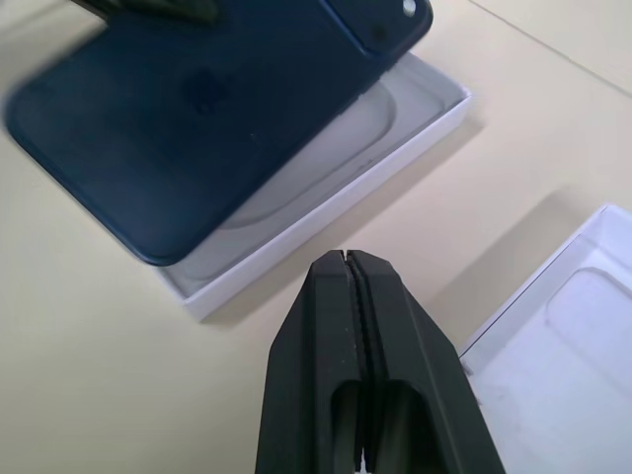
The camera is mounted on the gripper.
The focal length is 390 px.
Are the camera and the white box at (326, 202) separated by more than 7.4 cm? Yep.
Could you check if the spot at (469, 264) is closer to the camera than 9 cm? Nope.
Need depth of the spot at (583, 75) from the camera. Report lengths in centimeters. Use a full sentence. As far as I can tell, the spot at (583, 75) is 21.2 cm from the camera.
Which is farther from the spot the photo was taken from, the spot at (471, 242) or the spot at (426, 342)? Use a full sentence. Of the spot at (471, 242) and the spot at (426, 342), the one farther from the camera is the spot at (471, 242).
